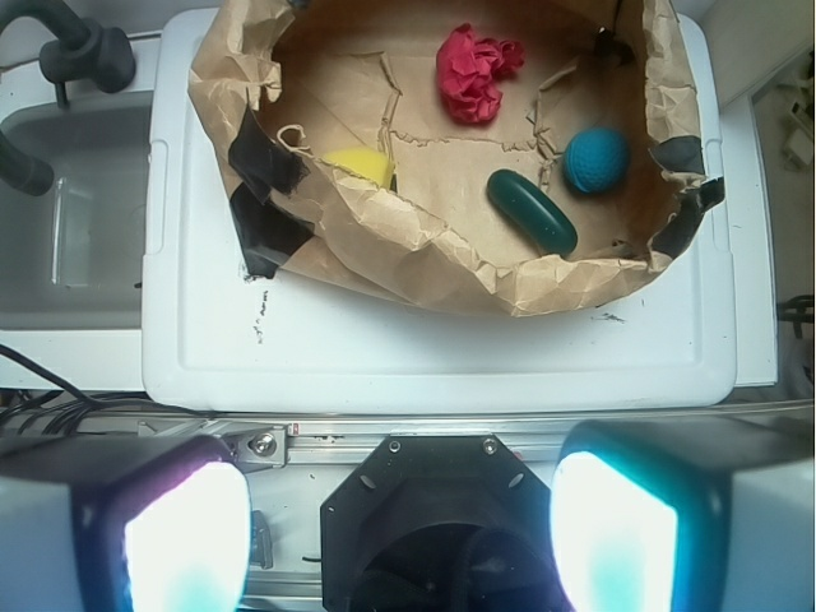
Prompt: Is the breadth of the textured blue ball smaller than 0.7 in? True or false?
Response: false

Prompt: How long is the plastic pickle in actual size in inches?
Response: 2.8 in

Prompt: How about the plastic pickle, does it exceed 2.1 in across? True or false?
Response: false

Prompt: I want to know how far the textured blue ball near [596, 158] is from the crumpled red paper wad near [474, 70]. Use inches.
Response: 3.7 in

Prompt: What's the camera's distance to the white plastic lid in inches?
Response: 11.2 in

